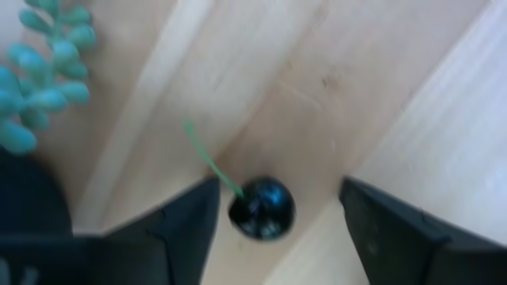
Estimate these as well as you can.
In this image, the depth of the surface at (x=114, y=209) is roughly 105 mm.
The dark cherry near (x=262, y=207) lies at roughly 88 mm from the camera.
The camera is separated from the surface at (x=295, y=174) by 96 mm.
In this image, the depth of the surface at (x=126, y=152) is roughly 98 mm.
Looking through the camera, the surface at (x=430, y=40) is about 81 mm away.
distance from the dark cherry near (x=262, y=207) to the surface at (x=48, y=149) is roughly 87 mm
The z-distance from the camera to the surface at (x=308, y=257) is 105 mm.
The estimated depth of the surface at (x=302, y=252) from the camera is 105 mm.
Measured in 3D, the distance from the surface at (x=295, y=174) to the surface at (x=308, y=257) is 37 mm.
